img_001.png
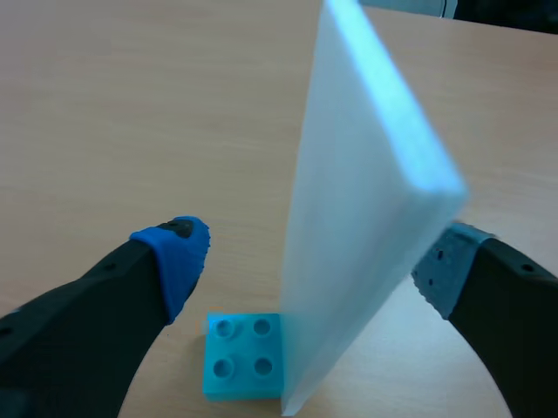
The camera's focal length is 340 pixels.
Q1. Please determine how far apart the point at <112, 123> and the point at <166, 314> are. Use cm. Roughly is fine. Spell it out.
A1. nineteen centimetres

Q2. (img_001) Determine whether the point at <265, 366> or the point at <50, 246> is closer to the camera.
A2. the point at <265, 366>

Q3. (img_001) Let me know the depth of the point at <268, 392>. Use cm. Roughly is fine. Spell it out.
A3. fourteen centimetres

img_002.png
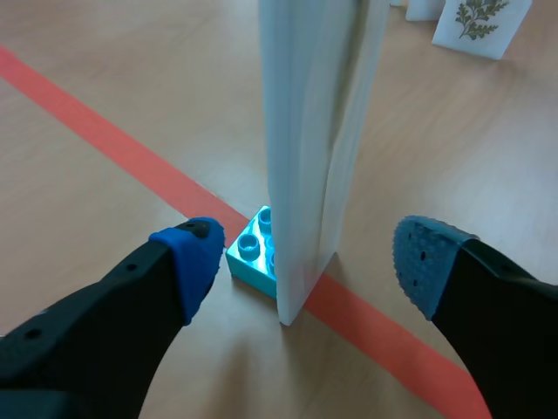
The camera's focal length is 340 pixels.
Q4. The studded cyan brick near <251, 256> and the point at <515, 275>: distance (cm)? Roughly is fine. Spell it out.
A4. nine centimetres

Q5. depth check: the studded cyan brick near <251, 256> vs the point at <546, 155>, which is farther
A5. the point at <546, 155>

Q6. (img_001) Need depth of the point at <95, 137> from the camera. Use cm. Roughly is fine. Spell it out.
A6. twenty-four centimetres

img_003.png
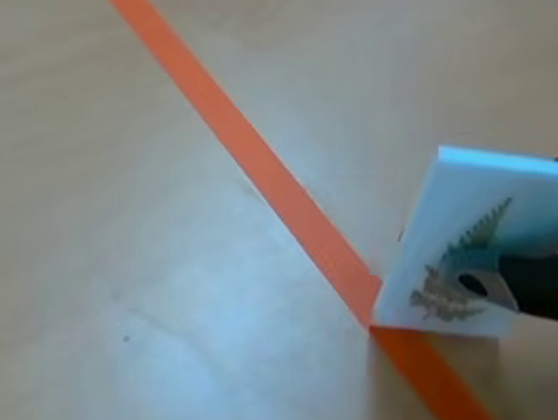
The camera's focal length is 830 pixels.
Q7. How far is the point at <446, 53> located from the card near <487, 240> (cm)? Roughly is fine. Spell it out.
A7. nineteen centimetres

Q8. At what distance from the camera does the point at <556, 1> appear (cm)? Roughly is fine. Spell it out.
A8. fifty-one centimetres

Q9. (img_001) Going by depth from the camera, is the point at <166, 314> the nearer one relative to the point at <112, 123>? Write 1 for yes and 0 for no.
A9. 1

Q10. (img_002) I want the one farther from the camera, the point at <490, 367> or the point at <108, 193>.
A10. the point at <108, 193>

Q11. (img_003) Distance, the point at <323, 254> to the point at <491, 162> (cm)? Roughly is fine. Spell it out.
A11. twelve centimetres

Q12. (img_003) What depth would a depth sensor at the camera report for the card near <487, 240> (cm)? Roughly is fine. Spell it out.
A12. thirty-one centimetres

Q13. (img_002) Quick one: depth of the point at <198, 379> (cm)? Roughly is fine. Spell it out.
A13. thirteen centimetres

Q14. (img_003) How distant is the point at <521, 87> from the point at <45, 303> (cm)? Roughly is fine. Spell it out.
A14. twenty-eight centimetres

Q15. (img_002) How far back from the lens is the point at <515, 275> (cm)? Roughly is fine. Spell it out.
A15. eight centimetres

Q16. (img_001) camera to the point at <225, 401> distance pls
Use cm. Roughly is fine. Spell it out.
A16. fifteen centimetres

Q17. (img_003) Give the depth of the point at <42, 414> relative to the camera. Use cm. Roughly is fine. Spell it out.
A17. thirty-two centimetres

